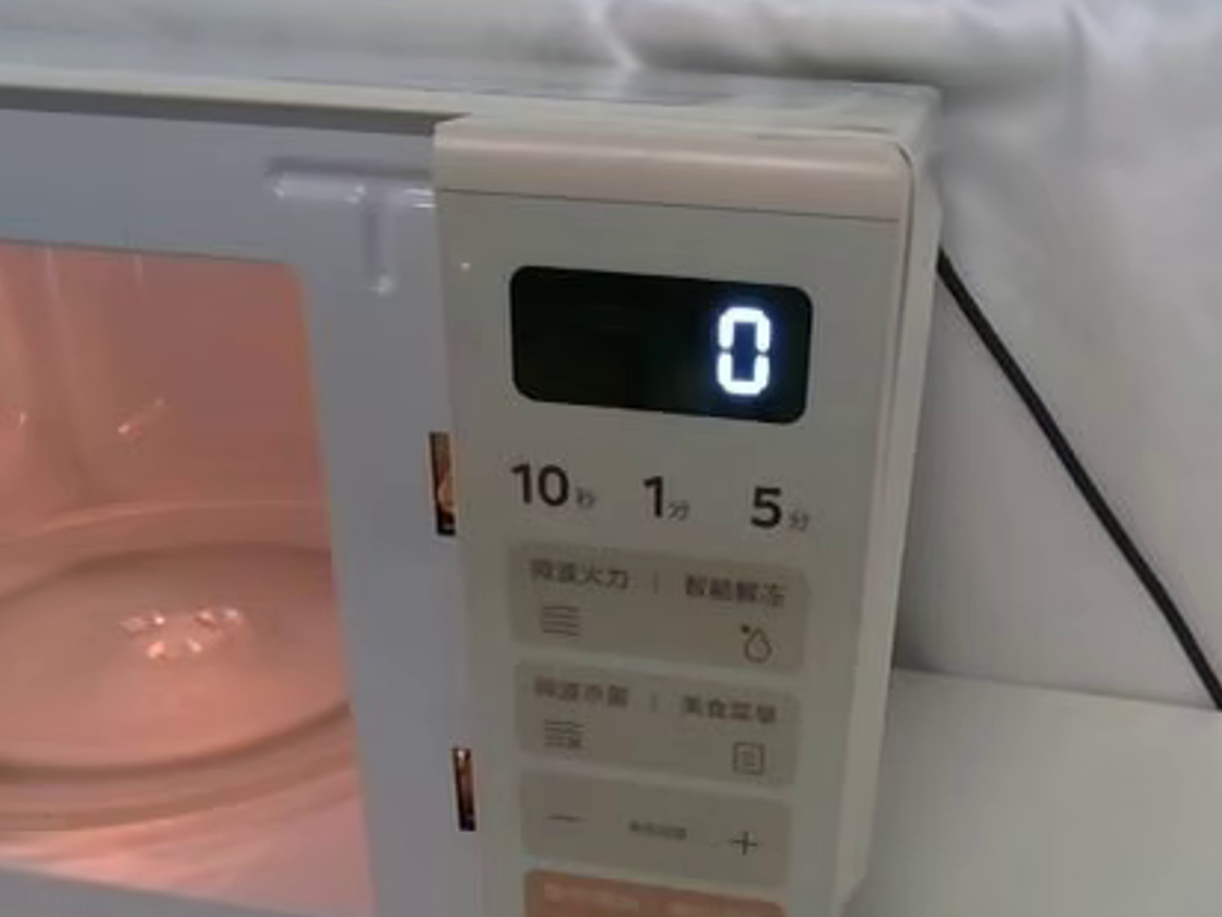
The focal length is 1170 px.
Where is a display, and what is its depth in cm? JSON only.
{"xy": [602, 341], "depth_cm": 20.8}
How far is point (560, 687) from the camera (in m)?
0.242
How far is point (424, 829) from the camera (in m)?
0.267
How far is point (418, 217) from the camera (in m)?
0.204
